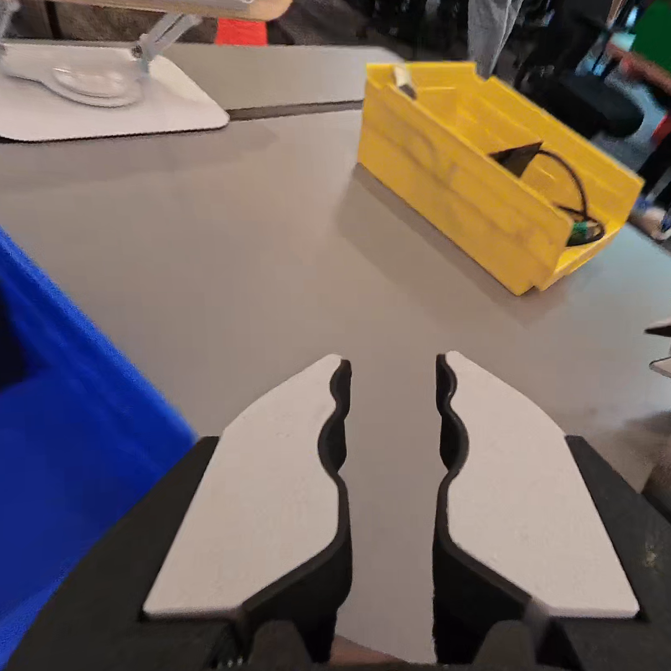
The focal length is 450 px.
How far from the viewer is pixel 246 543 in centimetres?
7.0

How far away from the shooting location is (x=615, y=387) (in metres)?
0.410

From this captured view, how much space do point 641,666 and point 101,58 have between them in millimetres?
680

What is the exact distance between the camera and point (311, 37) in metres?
2.834

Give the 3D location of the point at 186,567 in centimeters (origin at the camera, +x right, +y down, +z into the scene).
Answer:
(-2.2, 3.6, 6.7)

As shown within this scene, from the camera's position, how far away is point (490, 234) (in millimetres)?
471

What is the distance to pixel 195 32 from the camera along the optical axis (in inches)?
95.55

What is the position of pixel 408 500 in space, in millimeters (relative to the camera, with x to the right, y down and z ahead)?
(51, 115, 288)

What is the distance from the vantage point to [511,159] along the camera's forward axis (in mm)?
553

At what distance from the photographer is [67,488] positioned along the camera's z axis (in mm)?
258

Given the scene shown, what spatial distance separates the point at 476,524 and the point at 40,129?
20.71 inches

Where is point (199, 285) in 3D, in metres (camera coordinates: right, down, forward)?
(-0.104, -0.035, 0.384)

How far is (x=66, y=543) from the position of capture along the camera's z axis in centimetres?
23.9

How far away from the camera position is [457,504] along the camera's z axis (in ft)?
0.236

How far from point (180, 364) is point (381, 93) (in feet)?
1.183
